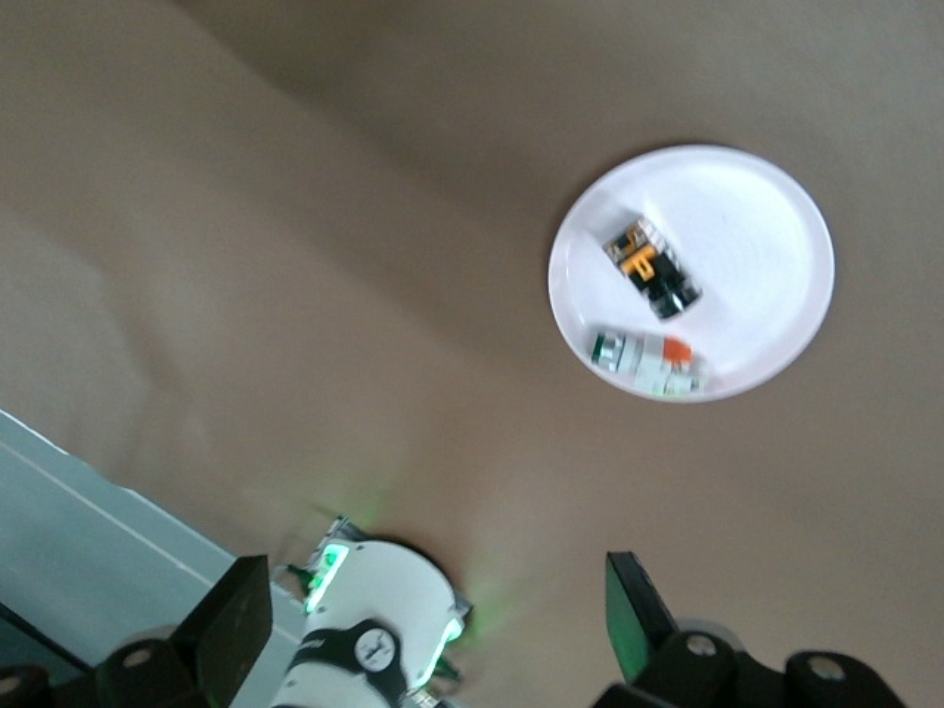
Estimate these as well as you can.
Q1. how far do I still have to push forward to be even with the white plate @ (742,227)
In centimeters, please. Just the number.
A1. 22.1

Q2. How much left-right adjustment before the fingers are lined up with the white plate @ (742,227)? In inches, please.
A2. right: 7.4

